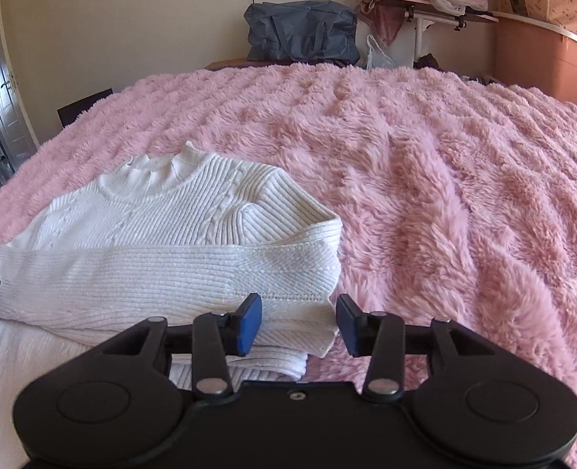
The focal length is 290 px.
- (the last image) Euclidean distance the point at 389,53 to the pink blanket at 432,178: 128 centimeters
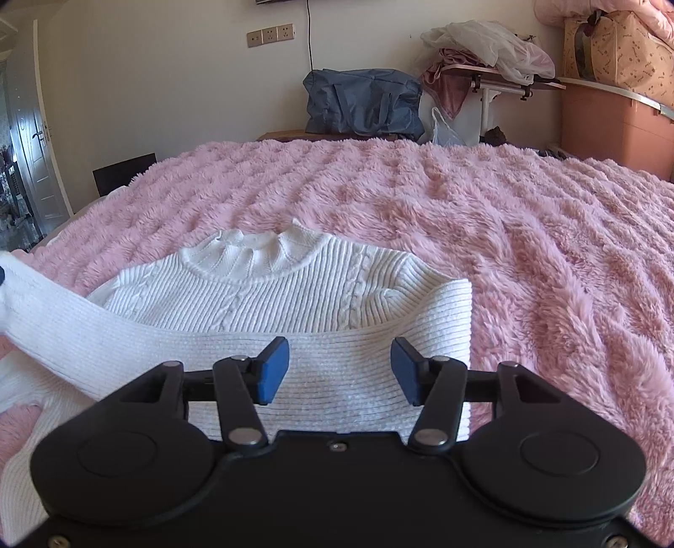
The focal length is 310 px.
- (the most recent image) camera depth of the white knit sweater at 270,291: 27 centimeters
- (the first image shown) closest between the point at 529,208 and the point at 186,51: the point at 529,208
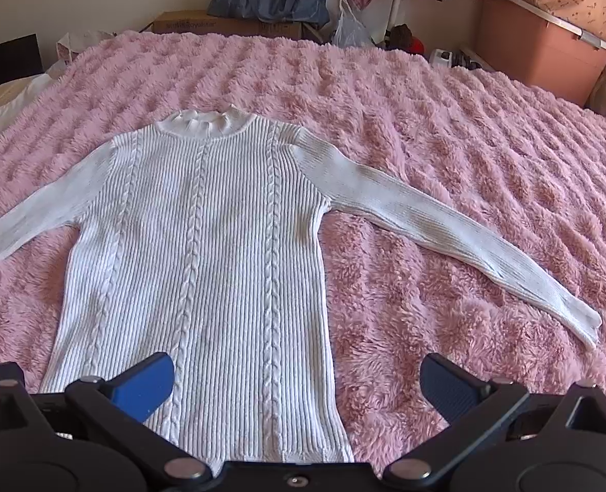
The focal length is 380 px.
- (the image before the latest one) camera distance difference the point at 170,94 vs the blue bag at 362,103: 23 centimeters
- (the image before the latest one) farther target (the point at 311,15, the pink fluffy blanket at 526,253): the point at 311,15
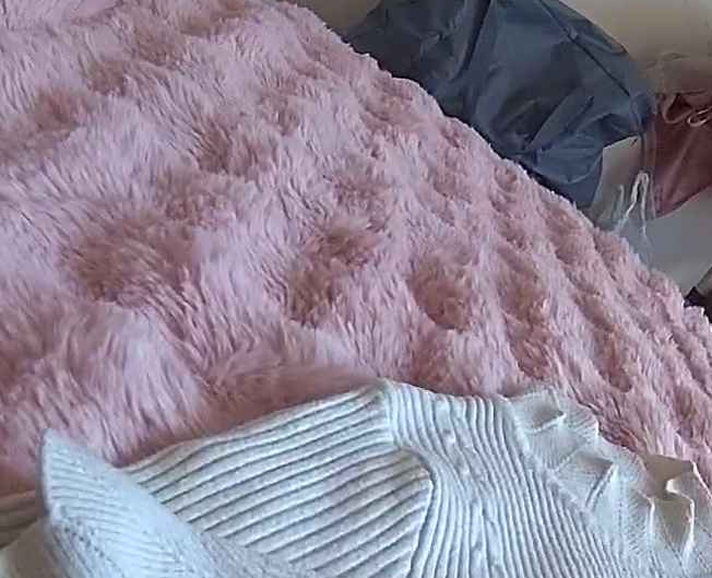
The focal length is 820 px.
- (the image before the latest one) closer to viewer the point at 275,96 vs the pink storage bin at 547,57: the point at 275,96
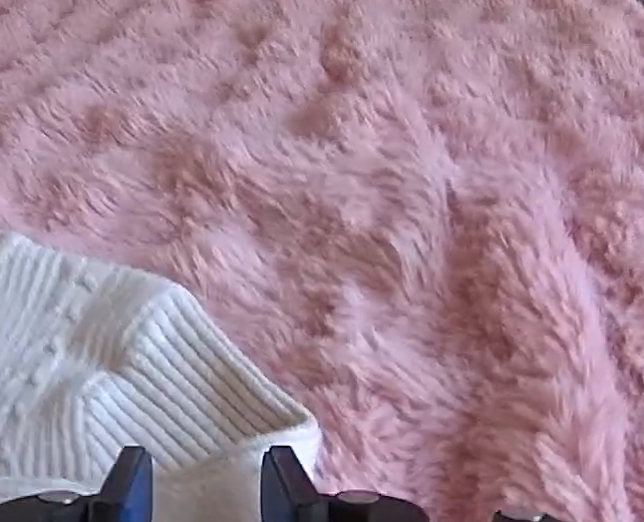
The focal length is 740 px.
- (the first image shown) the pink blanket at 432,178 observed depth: 22 centimeters
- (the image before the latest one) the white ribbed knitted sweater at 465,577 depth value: 24 centimeters
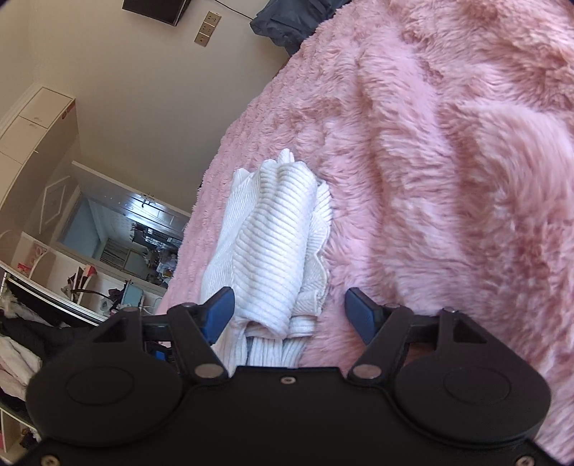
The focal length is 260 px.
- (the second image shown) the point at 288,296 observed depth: 26 centimeters
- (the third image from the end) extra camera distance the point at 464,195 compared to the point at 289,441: 36 centimeters
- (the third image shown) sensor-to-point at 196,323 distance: 36 centimeters
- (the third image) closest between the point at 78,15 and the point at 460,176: the point at 460,176
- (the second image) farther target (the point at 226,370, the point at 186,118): the point at 186,118
